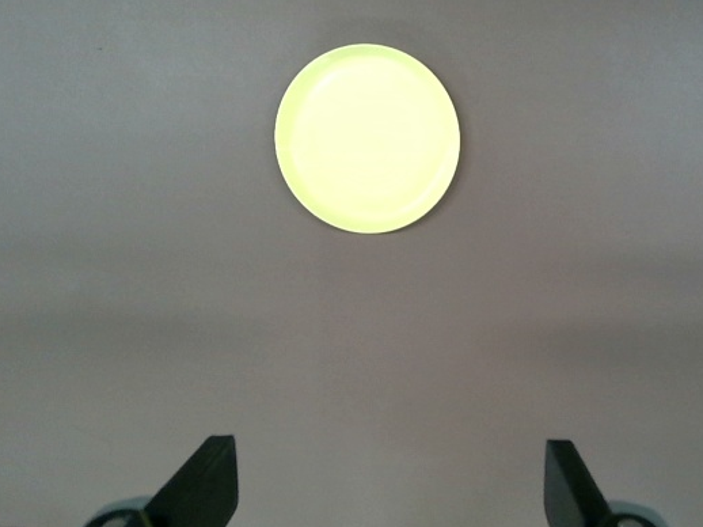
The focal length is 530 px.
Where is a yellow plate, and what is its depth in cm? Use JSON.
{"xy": [368, 133], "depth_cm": 53.8}
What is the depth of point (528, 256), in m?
0.568
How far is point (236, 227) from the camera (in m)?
0.566
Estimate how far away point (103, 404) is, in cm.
61.4
